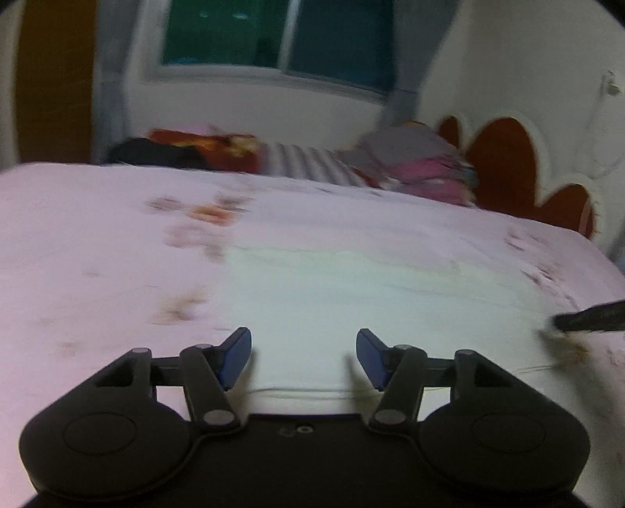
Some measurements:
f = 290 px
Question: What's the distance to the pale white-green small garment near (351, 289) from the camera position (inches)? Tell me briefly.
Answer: Around 10.1 inches.

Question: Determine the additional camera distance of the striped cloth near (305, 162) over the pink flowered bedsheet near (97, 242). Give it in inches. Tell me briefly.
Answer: Close to 46.0 inches.

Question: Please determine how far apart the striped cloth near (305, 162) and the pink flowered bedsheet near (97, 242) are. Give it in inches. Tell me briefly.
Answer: Somewhere around 50.5 inches.

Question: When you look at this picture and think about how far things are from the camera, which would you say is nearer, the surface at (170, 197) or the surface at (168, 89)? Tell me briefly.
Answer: The surface at (170, 197), by the look of it.

